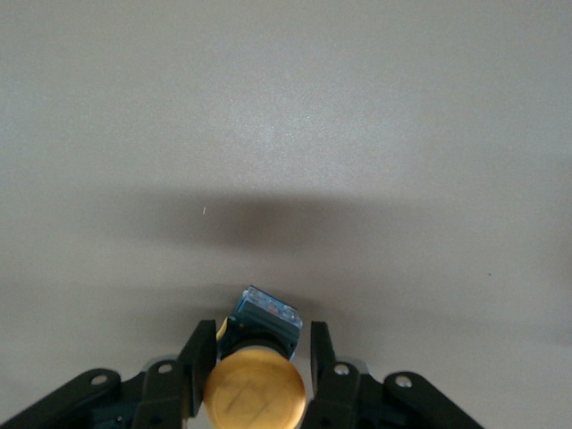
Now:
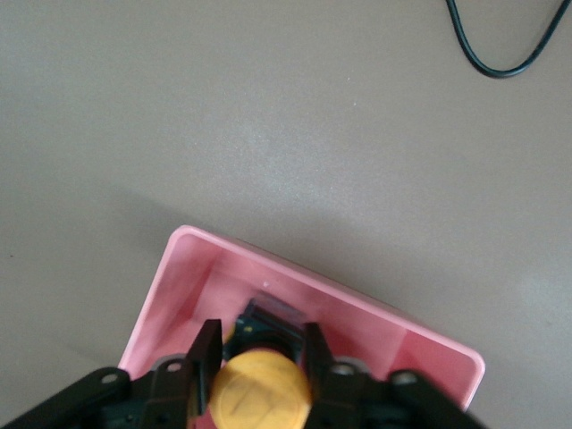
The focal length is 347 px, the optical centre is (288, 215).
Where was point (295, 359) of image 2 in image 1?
moved
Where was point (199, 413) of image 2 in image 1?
on the gripper
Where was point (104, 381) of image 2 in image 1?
on the gripper
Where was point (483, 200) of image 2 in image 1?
out of view
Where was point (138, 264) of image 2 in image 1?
out of view
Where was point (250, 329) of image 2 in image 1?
moved
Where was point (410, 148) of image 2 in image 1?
out of view
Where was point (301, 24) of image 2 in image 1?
out of view
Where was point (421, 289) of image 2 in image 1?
out of view
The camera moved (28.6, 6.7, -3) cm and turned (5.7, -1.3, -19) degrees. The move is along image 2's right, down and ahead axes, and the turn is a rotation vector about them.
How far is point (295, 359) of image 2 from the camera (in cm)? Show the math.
Match in image 1: it moved, so can't triangulate
Depth by eye ≈ 15.2 cm
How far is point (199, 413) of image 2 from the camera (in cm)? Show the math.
Match in image 1: it moves with the camera, so can't triangulate
Depth by eye ≈ 12.2 cm
